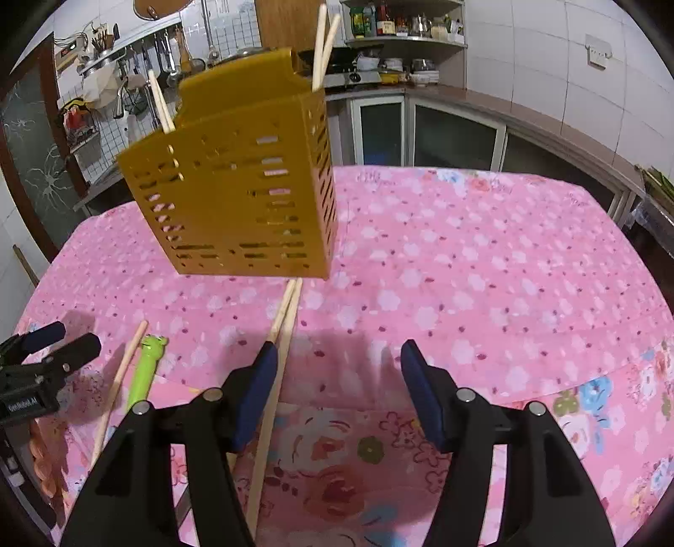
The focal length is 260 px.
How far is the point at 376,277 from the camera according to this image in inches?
7.53

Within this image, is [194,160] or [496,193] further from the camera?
[496,193]

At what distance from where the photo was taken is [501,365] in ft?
0.43

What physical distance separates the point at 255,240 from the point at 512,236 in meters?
0.23

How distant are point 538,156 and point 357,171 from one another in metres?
0.80

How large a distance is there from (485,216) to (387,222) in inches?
4.31

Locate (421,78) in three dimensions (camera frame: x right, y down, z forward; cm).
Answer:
(49.2, -116.9, 113.9)

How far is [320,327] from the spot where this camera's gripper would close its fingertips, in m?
0.04

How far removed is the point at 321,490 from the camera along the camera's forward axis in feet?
0.32

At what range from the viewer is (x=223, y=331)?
16.9cm

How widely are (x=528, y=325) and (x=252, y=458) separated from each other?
19.7 cm

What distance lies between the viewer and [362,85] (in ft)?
3.17

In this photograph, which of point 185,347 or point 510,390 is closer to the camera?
point 510,390

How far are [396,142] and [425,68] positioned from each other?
2.267 ft

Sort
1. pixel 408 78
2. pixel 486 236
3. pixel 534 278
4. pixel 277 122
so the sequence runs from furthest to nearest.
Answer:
pixel 408 78
pixel 486 236
pixel 534 278
pixel 277 122

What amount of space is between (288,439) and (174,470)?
0.08 metres

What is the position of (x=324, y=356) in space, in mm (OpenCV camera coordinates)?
(-8, 48, 153)

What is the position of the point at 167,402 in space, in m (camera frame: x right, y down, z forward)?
(-0.114, 0.085, 0.131)

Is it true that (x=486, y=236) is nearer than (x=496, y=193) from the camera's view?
Yes

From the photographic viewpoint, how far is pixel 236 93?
0.16 metres

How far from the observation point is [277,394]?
13.7cm

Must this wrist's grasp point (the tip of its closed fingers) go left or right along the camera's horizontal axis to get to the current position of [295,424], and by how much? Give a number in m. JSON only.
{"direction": "left", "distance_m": 0.024}

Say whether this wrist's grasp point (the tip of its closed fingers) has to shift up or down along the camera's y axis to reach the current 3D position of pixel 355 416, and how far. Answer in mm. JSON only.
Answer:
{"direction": "down", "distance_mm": 39}

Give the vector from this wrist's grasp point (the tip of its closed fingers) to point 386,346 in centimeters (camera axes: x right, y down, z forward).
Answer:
(2.9, 0.6, 2.4)

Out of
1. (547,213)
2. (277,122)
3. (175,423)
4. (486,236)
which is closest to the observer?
(175,423)

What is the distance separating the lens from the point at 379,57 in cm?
119.8

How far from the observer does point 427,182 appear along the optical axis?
11.23 inches
